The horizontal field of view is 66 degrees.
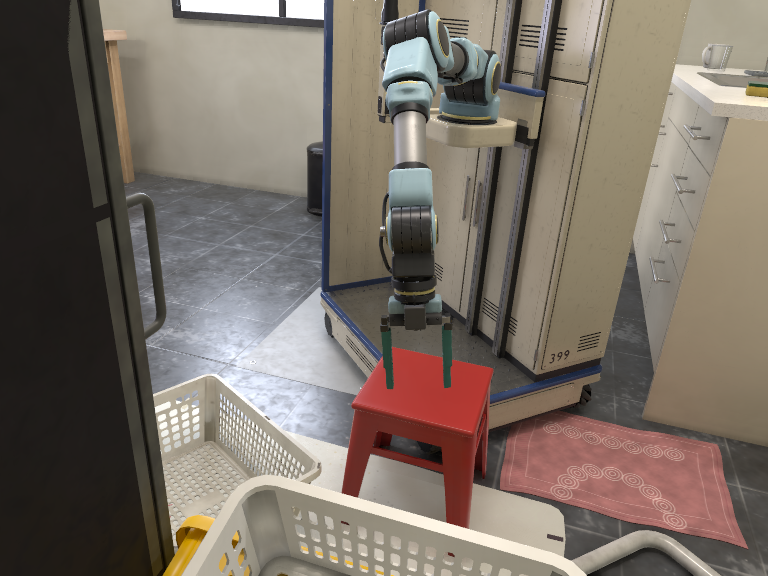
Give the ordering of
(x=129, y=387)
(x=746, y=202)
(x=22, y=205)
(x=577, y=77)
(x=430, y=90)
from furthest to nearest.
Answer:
(x=746, y=202) > (x=577, y=77) > (x=430, y=90) > (x=129, y=387) > (x=22, y=205)

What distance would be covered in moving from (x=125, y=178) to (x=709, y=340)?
3.35 m

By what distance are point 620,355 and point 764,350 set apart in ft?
1.83

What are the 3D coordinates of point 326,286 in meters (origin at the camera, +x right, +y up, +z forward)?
(-0.200, 0.005, 2.075)

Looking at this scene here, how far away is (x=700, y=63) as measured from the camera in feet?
8.99

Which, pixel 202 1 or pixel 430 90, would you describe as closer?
pixel 430 90

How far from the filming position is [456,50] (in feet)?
3.82

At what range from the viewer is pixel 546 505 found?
1.45m

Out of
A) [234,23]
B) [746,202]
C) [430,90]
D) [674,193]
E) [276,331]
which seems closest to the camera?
[430,90]

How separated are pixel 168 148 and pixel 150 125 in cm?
17.8

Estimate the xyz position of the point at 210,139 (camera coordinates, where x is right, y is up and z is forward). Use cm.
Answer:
(-107.7, 92.2, 370.1)

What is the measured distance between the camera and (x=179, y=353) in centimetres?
197.9

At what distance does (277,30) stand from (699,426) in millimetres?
2841

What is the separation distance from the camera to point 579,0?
1291 mm

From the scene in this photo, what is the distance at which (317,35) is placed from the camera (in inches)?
127.60

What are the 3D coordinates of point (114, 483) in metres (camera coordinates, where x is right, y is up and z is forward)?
(-0.230, -0.167, 0.509)

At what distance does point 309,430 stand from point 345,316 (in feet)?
1.38

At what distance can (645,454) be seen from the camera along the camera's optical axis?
163.2 cm

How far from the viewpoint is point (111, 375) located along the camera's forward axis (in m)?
0.48

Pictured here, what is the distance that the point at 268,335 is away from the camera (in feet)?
6.93

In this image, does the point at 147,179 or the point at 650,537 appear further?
the point at 147,179

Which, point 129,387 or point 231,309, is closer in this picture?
point 129,387

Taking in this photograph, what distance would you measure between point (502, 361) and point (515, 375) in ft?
0.25
